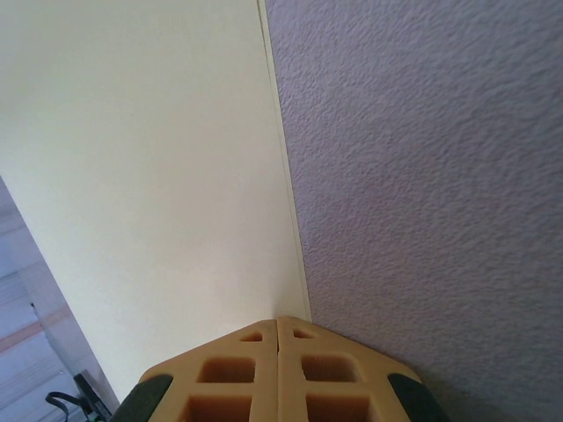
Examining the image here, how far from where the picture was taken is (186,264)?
0.361ft

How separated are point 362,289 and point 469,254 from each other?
23mm

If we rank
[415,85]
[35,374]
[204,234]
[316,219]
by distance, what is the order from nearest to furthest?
1. [415,85]
2. [316,219]
3. [204,234]
4. [35,374]

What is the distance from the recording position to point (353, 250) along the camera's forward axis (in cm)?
6.5

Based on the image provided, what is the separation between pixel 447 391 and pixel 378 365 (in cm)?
1.3

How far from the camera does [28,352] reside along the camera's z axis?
25.14 inches

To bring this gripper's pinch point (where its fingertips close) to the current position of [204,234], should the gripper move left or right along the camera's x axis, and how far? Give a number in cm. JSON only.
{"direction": "left", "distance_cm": 2.2}

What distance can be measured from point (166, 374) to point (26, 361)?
77.4cm

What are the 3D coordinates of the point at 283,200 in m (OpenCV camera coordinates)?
(0.001, -0.002, 0.073)

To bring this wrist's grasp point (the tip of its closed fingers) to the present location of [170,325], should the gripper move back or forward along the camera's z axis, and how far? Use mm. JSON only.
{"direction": "forward", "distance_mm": 47}

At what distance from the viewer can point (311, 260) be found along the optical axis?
74mm

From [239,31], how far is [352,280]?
0.170 feet

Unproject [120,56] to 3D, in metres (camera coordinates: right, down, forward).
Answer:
(-0.042, -0.040, 0.090)

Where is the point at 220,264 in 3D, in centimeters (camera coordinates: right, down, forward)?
(-1.7, 1.6, 9.8)

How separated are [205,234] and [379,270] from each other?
0.051 m

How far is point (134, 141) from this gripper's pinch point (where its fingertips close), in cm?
7.0

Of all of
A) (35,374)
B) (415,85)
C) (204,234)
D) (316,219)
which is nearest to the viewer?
(415,85)

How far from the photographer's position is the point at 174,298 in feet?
0.418

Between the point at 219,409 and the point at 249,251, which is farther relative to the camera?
the point at 249,251

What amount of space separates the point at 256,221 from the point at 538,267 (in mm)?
53

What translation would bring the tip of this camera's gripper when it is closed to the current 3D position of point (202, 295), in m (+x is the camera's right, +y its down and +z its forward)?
(-0.026, -0.006, 0.018)

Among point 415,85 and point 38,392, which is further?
point 38,392

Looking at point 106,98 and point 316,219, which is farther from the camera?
point 106,98

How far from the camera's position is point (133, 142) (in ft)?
0.338

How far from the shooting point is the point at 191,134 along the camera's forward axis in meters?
0.083

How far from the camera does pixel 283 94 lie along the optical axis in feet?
0.205

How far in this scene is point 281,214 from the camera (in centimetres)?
7.5
